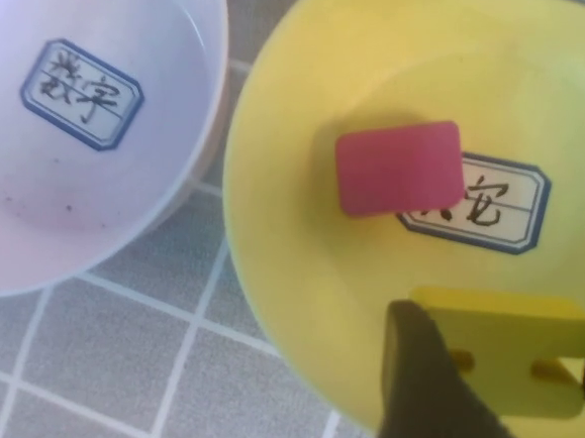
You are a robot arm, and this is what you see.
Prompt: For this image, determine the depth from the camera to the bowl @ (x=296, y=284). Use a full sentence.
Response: The distance between the lens and the bowl @ (x=296, y=284) is 157 mm.

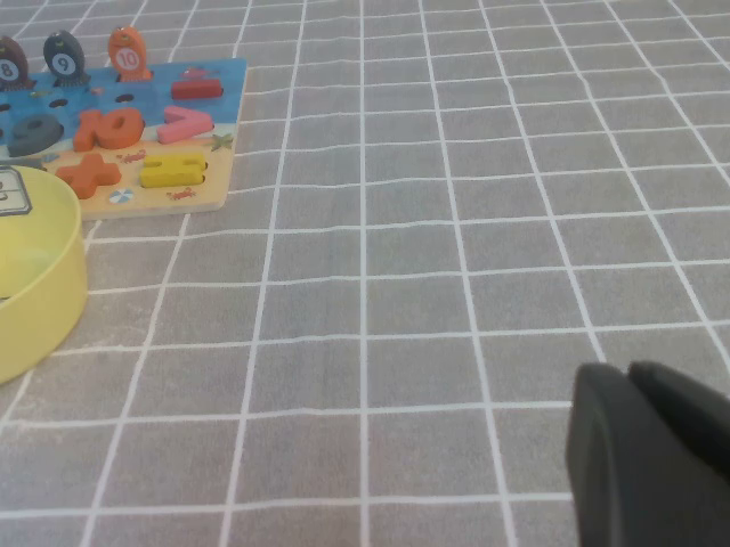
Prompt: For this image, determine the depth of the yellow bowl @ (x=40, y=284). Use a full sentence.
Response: The distance between the lens and the yellow bowl @ (x=40, y=284) is 274 mm.

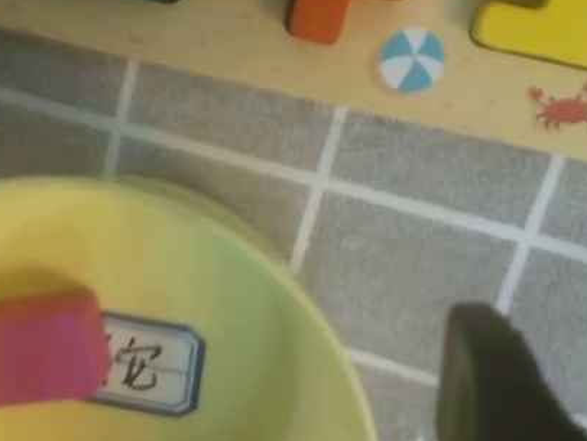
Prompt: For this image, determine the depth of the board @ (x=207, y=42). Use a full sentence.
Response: The distance between the lens and the board @ (x=207, y=42) is 188 mm.

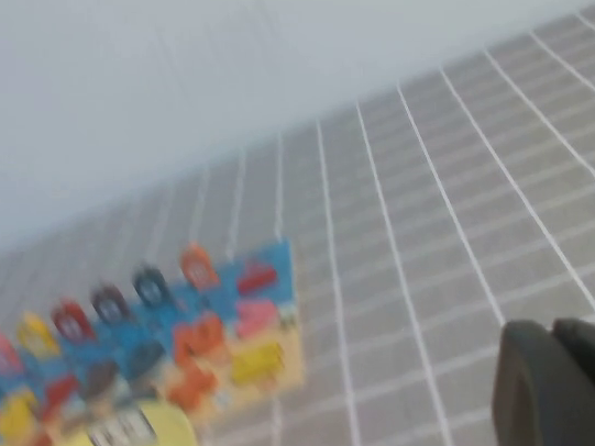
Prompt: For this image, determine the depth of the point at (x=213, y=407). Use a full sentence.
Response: The distance between the lens and the point at (x=213, y=407) is 423 mm.

